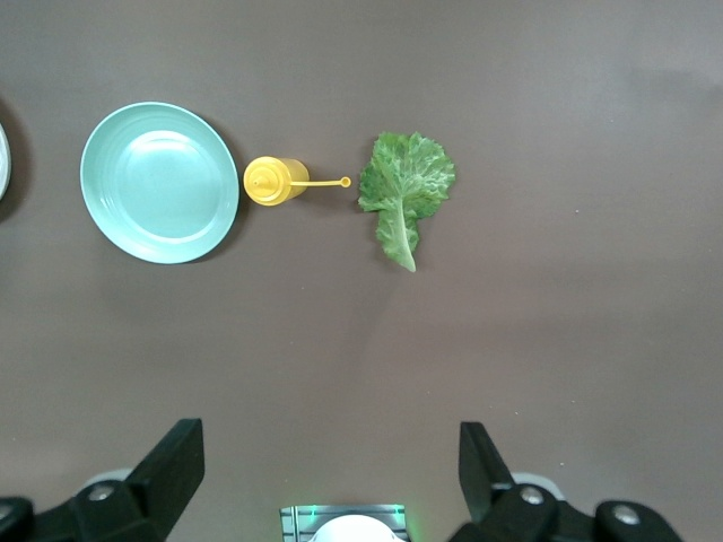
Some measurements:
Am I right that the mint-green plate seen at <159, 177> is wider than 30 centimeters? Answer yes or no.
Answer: no
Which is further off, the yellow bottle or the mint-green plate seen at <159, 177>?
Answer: the mint-green plate
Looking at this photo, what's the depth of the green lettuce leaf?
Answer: 54.7 centimeters
